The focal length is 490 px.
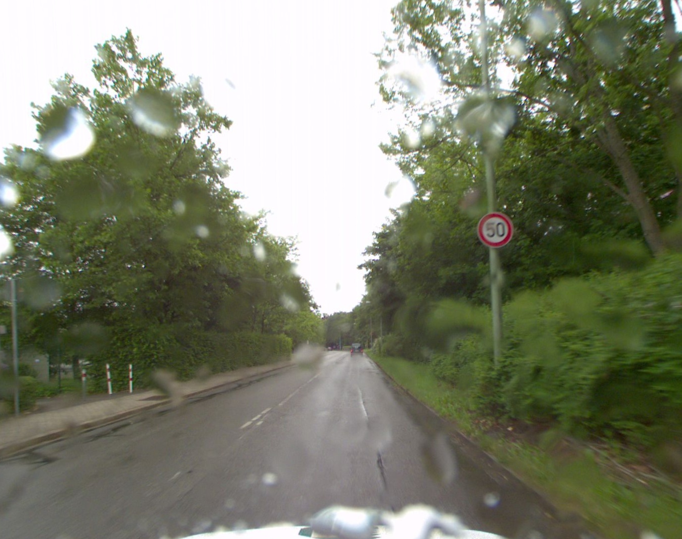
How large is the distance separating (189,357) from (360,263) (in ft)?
49.7

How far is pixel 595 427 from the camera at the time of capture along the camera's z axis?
5816mm

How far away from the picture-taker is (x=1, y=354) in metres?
11.8

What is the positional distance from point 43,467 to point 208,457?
224 cm

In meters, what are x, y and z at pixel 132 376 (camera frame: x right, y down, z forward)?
(-7.64, 3.87, 17.25)

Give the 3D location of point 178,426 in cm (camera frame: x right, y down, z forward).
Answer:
(-322, 305, 923)

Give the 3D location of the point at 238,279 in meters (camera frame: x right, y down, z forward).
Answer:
(-5.52, 0.61, 25.96)

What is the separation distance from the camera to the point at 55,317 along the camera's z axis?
20.4m

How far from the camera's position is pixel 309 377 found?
21.8m

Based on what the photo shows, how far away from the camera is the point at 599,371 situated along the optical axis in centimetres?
475

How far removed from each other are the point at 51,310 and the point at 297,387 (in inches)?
454

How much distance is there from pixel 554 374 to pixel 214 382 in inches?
656

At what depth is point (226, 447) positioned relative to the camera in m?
6.92

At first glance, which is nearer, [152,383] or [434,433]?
[434,433]

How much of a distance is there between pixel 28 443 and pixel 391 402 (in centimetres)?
788

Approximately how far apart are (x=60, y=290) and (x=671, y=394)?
19665 mm

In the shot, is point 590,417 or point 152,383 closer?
point 590,417

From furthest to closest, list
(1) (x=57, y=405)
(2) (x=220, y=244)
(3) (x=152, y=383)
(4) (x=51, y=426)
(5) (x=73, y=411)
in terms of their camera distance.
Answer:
(2) (x=220, y=244), (3) (x=152, y=383), (1) (x=57, y=405), (5) (x=73, y=411), (4) (x=51, y=426)

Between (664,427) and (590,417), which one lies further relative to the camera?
(590,417)

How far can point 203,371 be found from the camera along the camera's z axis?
76.9 feet

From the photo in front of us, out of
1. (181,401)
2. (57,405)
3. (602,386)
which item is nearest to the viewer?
(602,386)

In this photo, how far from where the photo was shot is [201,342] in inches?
945

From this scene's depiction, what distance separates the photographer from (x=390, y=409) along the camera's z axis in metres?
10.9
